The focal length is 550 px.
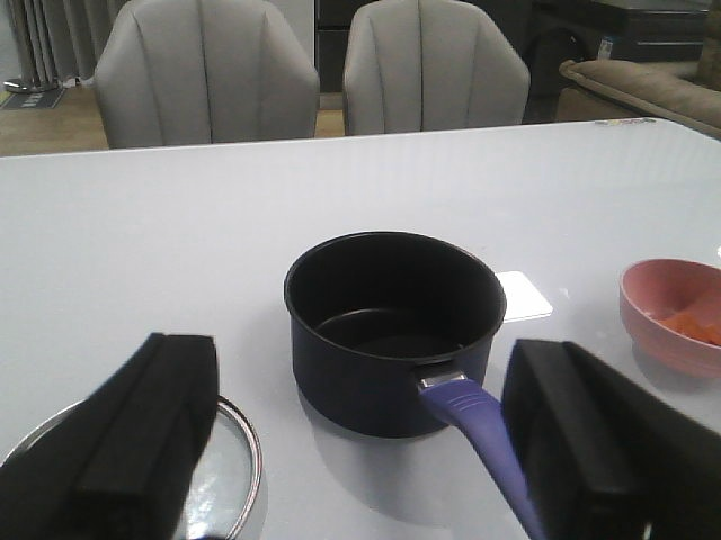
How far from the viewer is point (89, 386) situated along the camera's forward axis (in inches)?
17.50

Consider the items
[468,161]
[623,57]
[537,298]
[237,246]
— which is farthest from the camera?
[623,57]

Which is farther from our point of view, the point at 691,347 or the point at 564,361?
the point at 691,347

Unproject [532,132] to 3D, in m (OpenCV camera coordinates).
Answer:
(0.316, -0.209, 1.027)

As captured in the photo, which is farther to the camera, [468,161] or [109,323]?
[468,161]

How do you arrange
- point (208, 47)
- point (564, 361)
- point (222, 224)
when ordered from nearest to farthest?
point (564, 361) < point (222, 224) < point (208, 47)

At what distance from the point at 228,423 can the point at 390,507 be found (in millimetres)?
134

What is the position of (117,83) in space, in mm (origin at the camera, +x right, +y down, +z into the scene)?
(-517, -342, 1180)

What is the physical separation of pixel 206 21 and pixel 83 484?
138.3 cm

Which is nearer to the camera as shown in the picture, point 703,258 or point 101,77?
point 703,258

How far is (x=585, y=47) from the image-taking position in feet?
6.797

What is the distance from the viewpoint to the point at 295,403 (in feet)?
1.426

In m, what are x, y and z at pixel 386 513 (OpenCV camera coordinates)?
(0.016, 0.174, 0.359)

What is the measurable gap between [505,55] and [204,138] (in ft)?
2.521

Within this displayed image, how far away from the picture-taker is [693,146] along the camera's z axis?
991 mm

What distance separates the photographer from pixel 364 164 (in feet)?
2.812

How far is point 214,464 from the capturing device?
1.260ft

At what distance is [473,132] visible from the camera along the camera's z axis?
101.3 cm

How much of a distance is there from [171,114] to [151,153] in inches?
19.18

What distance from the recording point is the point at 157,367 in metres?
0.094

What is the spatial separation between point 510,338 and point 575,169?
462 mm

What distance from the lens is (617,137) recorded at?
1.015 metres
